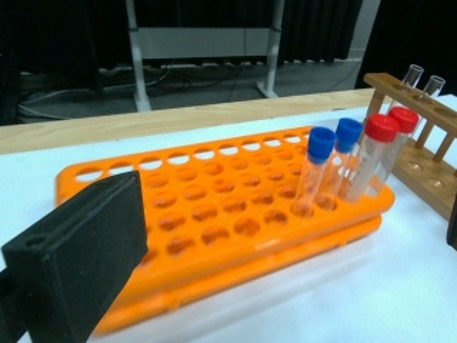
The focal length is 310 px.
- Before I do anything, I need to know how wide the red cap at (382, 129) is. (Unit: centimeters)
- Around 2.0cm across.
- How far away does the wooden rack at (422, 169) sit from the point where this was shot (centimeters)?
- It's roughly 35.6cm from the lens.
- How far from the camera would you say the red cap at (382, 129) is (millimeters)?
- 197mm or so.
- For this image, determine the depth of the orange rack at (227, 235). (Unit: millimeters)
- About 205mm.
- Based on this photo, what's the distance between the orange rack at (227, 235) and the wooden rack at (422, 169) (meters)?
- Approximately 0.258m.
